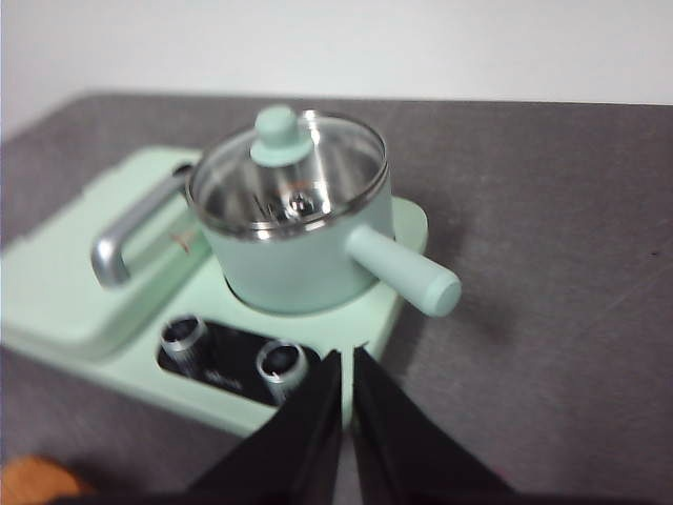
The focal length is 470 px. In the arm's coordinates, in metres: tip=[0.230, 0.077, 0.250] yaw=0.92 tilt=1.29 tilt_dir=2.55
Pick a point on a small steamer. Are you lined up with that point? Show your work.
Small steamer: at (300, 264)
Where the gripper would land if it went straight down: below the picture
Gap right in the picture ≈ -0.055 m
Gap up in the picture ≈ 0.181 m
Picture right, in the arm's axes = (cos(yaw), sin(yaw)) = (cos(0.92), sin(0.92)) = (0.606, 0.796)
Picture up, in the arm's axes = (-sin(yaw), cos(yaw)) = (-0.796, 0.606)
Move = gap right · picture right + gap up · picture up = -0.055 · (0.606, 0.796) + 0.181 · (-0.796, 0.606) = (-0.177, 0.066) m
Target = tip + move = (0.230, 0.077) + (-0.177, 0.066) = (0.053, 0.143) m
Distance to move = √((-0.177)² + 0.066²) = 0.189 m
Lined up (within 0.02 m)? 0.189 ≥ 0.02, so no
